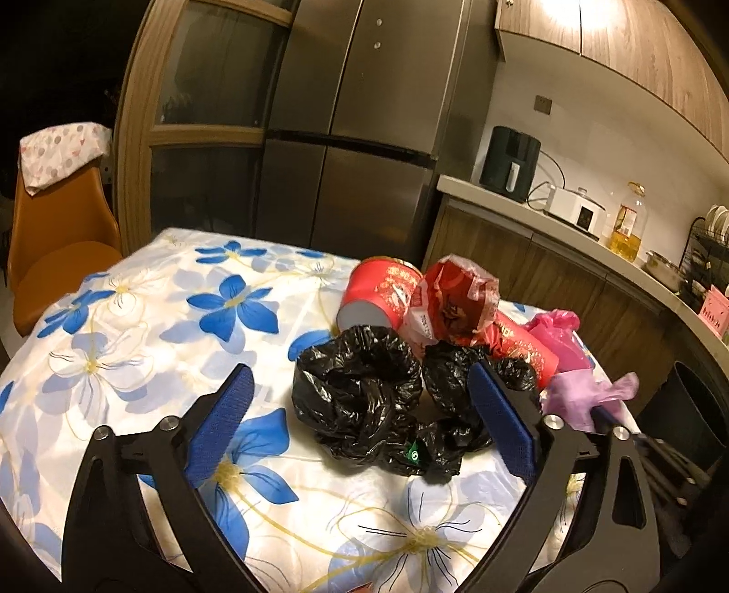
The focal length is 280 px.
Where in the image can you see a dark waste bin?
(688, 410)

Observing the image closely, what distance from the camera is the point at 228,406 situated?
83mm

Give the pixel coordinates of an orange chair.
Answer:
[55, 254]

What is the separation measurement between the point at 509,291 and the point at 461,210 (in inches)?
11.79

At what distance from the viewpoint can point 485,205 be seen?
0.753m

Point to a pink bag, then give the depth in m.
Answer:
(561, 333), 0.224 m

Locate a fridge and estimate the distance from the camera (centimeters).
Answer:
[364,136], 75.2 centimeters

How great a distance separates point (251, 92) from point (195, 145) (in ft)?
1.170

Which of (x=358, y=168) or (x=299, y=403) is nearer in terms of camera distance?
(x=299, y=403)

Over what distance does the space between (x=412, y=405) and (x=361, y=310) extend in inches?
3.59

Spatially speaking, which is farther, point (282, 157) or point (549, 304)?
point (282, 157)

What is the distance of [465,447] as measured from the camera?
15.4cm

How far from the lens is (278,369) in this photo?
197 mm

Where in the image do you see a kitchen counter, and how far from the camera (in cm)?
(568, 231), 63.7 cm

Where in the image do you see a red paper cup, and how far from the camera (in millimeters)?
(377, 292), 235 millimeters

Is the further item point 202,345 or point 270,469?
point 202,345

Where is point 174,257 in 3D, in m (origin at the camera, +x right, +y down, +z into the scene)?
(-0.241, -0.043, 0.297)

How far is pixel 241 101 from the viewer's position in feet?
2.872

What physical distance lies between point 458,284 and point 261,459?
174 millimetres

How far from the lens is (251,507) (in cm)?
10.1

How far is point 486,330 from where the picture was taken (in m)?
0.195

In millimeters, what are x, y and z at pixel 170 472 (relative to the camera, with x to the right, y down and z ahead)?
(-46, 44, 44)

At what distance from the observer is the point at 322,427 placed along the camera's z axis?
135 millimetres
